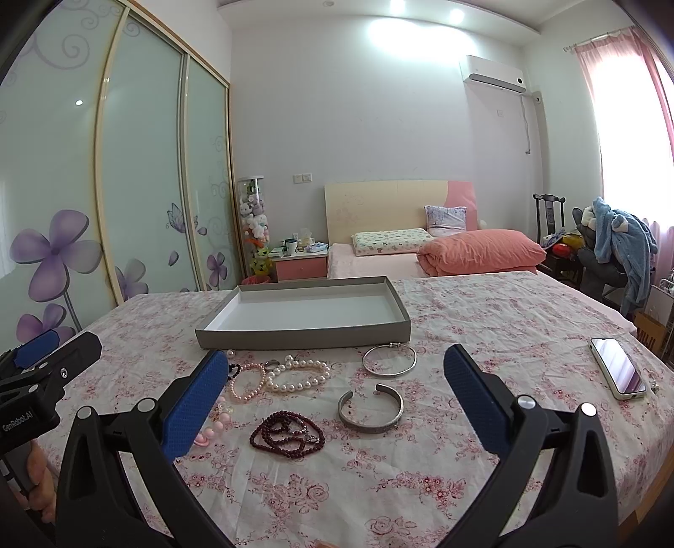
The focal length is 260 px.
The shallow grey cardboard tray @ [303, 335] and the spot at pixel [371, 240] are 70.1 inches apart.
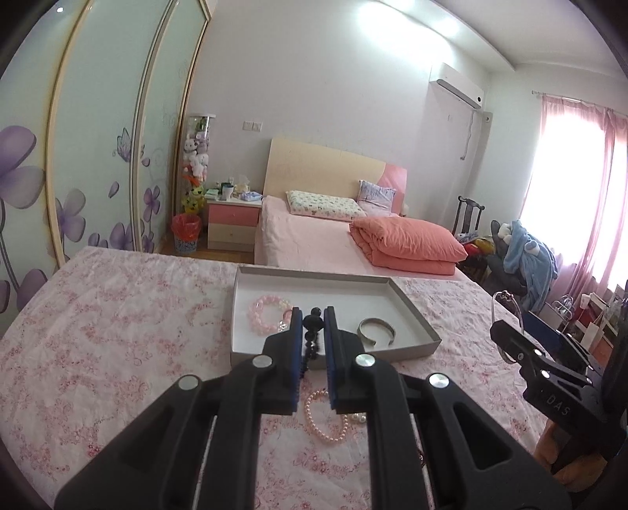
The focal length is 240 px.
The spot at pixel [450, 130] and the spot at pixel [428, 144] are 16.8 inches apart.
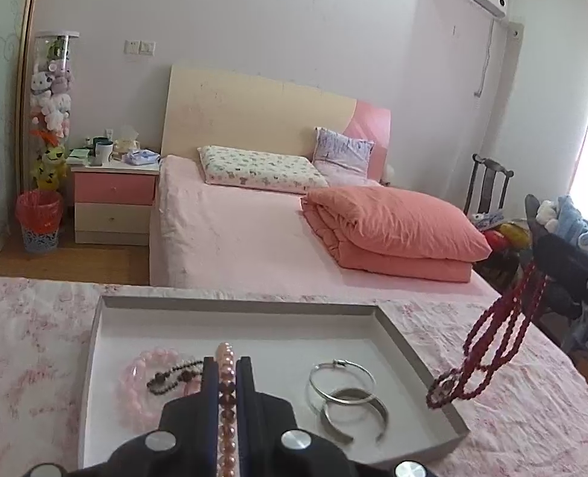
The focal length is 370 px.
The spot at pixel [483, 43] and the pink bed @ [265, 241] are 106.8 inches apart.
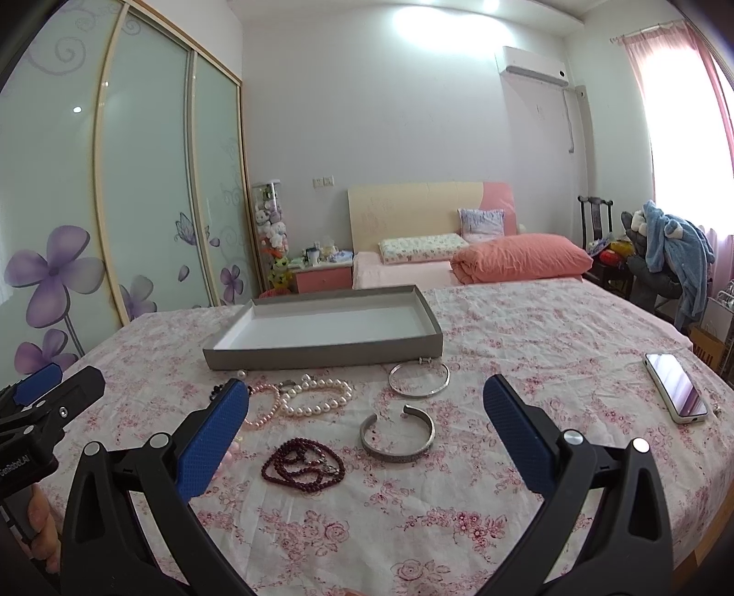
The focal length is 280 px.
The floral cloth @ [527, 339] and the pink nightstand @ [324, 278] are 73.9 inches apart.
